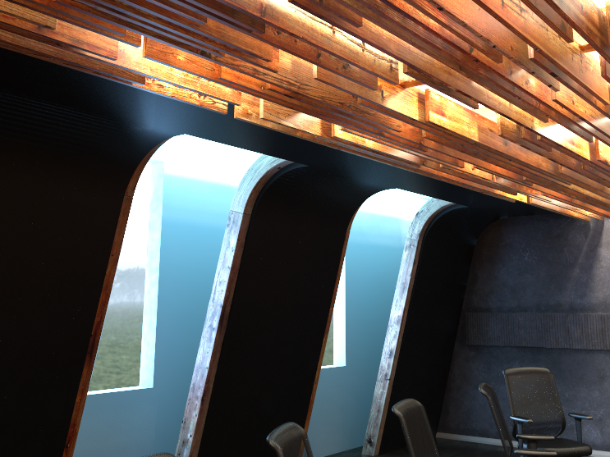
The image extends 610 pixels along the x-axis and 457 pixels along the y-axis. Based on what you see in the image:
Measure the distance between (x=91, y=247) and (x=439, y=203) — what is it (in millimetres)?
4947

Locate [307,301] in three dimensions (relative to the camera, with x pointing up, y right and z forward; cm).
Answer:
(-75, 3, 762)

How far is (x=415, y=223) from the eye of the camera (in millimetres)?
9276

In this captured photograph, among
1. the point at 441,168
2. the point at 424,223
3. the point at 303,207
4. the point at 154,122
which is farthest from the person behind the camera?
the point at 424,223

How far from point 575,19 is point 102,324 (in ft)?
13.8

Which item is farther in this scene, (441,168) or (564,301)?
(564,301)

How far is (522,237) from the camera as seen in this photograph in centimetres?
1010

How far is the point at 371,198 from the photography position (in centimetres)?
1065

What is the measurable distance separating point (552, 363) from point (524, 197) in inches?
119

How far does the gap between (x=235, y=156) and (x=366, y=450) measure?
161 inches

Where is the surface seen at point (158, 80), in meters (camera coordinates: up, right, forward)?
(0.78, -0.78, 3.76)

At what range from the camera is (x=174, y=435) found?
7.43 metres

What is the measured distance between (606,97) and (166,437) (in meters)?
5.36

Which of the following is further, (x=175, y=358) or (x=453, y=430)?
(x=453, y=430)

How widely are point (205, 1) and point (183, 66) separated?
79 cm

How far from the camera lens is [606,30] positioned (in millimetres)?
3138

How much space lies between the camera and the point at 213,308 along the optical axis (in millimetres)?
6735

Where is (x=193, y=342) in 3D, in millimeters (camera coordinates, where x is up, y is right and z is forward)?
(-1166, -1154, 7682)

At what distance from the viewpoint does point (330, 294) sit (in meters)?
7.91

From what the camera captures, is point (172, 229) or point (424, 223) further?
point (424, 223)

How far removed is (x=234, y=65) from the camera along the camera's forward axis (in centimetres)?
331

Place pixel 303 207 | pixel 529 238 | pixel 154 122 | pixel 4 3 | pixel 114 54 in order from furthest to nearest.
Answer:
pixel 529 238 > pixel 303 207 > pixel 154 122 > pixel 114 54 > pixel 4 3

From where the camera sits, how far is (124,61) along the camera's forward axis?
131 inches
